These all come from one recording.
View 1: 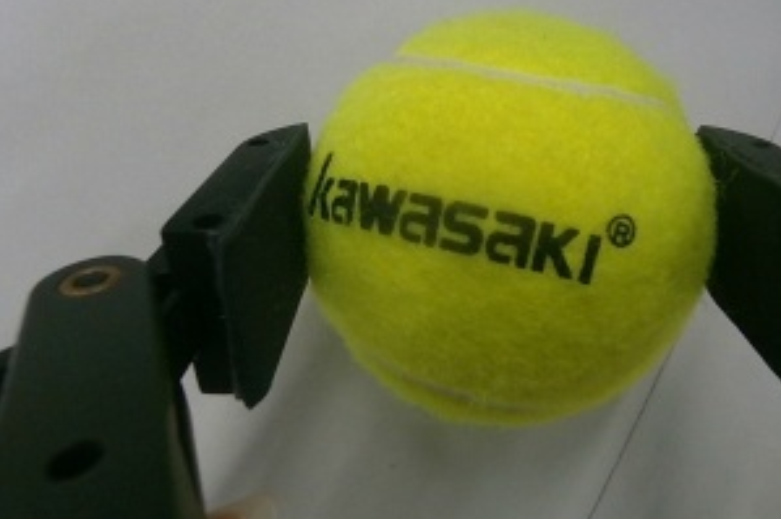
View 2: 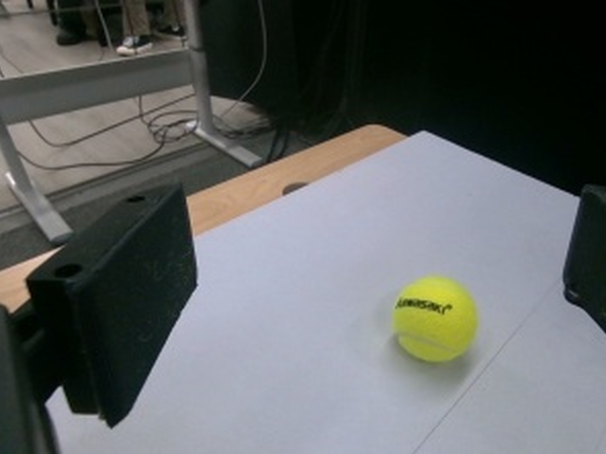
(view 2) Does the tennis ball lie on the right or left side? right
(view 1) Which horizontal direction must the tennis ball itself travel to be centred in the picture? left
